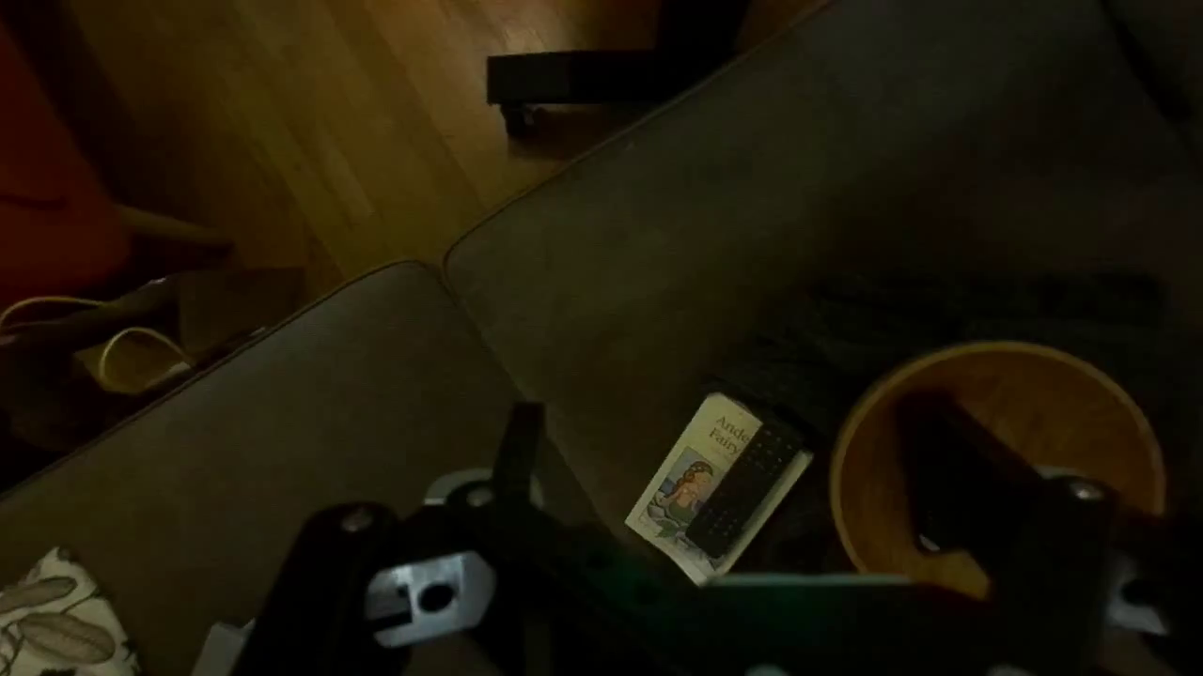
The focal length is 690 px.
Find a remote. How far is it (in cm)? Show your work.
Position in the image: (748, 488)
Opposite edges: (723, 475), (762, 504)
Apparent size = sqrt((762 - 723)^2 + (504 - 475)^2) = 49 px
Real size ≈ 4.9 cm
Depth = focal length * real size / apparent size = 690 * 4.9 / 49 = 69.0 cm
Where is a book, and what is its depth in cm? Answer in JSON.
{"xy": [724, 422], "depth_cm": 73.9}
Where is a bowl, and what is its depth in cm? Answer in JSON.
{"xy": [996, 349], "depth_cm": 62.3}
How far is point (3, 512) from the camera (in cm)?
84.7
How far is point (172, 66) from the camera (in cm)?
126.4
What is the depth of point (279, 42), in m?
1.251
